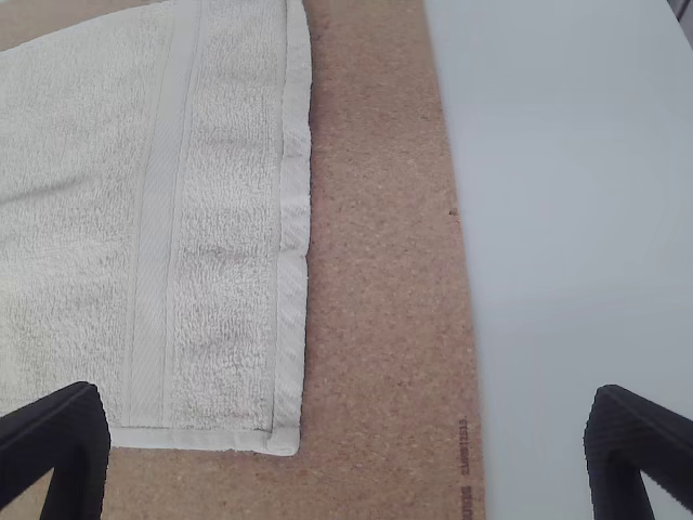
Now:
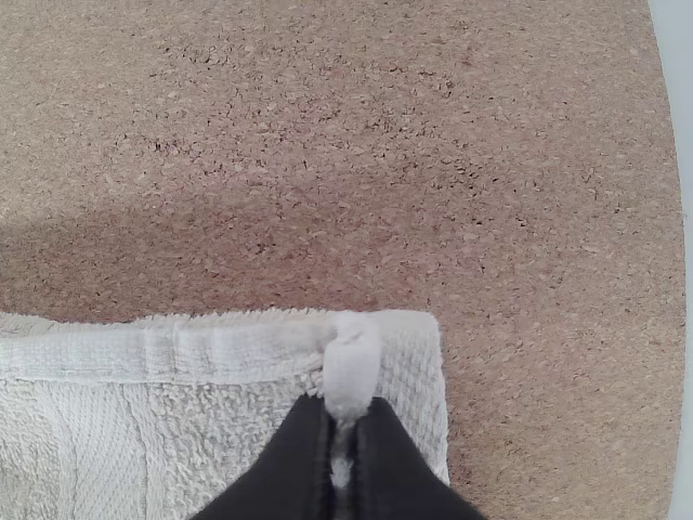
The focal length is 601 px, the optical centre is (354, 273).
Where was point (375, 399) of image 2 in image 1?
on the gripper
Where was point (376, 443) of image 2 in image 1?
on the gripper
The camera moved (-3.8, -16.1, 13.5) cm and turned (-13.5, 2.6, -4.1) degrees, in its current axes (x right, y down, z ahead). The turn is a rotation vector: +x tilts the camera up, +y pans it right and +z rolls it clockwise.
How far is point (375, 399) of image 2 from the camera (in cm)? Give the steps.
In image 1: it moves with the camera, so can't triangulate
Depth ≈ 9.1 cm
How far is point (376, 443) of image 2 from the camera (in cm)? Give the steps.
In image 1: it moves with the camera, so can't triangulate
Depth ≈ 7.2 cm
